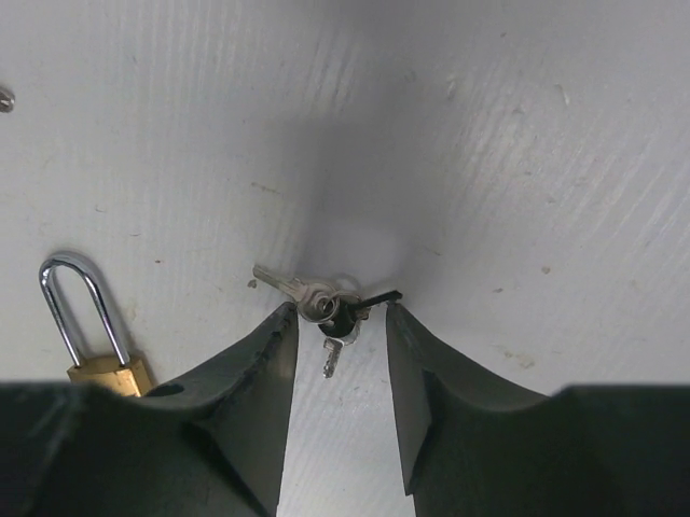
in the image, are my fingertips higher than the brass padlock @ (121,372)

Yes.

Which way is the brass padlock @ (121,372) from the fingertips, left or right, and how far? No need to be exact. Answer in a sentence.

Measured sideways from the fingers, the position of the brass padlock @ (121,372) is 9 cm left.

